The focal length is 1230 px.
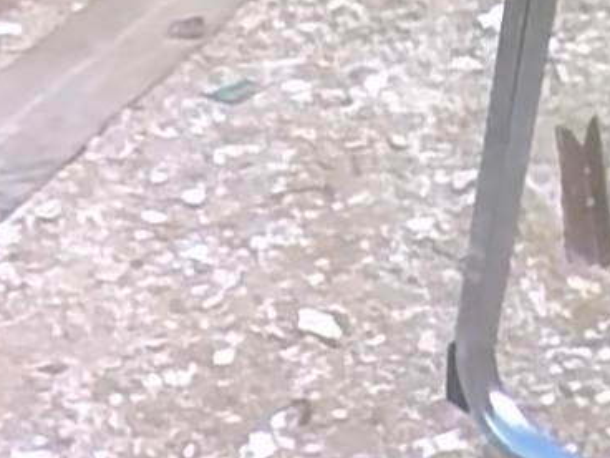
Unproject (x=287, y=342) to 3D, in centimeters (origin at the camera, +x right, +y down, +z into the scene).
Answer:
(-1.7, 11.4, 123.7)

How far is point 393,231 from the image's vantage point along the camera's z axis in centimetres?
138.2

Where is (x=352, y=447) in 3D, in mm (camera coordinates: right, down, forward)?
(42, 193, 1089)

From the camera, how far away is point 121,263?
140.2cm

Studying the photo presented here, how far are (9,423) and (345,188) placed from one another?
51.2cm

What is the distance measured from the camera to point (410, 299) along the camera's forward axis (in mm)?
1270

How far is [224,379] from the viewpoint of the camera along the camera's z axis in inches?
47.41

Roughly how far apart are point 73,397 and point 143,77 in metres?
0.82

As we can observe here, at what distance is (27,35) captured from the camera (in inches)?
84.42

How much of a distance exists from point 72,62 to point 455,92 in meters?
0.64

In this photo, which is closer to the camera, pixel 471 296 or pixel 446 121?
pixel 471 296

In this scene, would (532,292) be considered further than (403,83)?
No

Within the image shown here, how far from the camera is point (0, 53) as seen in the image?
6.818 feet

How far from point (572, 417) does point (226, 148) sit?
70.9 cm

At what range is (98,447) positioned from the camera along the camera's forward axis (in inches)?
44.18

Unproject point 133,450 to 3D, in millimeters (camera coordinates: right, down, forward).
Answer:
(-156, 201, 1122)

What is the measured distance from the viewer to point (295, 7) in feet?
6.55

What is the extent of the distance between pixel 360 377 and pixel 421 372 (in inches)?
2.44

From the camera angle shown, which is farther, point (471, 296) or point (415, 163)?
point (415, 163)

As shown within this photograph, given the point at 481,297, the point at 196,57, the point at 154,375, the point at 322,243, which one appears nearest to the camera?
the point at 481,297

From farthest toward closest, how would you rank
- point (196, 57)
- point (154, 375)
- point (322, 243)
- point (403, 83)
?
point (196, 57) → point (403, 83) → point (322, 243) → point (154, 375)

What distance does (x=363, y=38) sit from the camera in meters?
1.91

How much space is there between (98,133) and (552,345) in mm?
780
